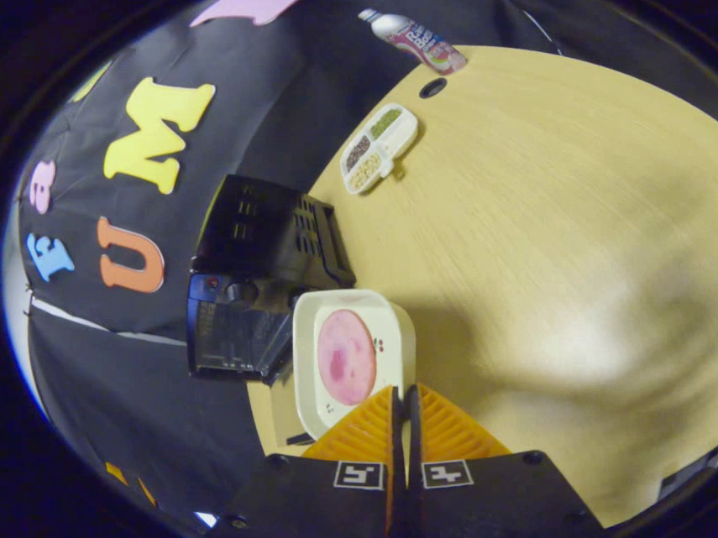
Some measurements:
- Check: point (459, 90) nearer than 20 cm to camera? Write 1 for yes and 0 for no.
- 0
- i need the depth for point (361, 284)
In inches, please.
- 13.1 in
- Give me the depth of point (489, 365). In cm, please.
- 17.3 cm
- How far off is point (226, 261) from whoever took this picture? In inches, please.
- 9.9 in
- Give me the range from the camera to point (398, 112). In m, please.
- 0.337 m
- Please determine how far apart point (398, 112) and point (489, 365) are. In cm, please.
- 39.3 cm
